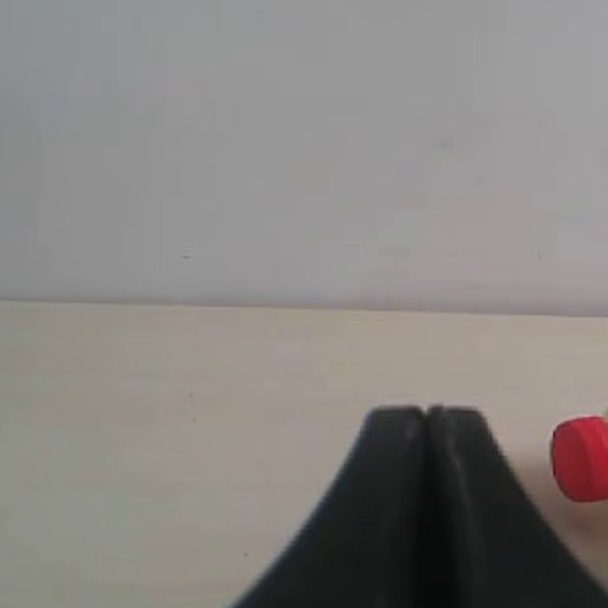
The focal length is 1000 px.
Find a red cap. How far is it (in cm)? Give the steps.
Location: (586, 458)
Edge pixels: (587, 417), (587, 501)
Size in pixels = 501 − 417 = 84 px
Actual size ≈ 4.0 cm
Depth = focal length × actual size ÷ size in pixels = 1000 × 4.0 ÷ 84 = 47.6 cm
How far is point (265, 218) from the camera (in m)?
0.694
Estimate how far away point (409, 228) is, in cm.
71.4
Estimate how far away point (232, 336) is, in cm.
66.0
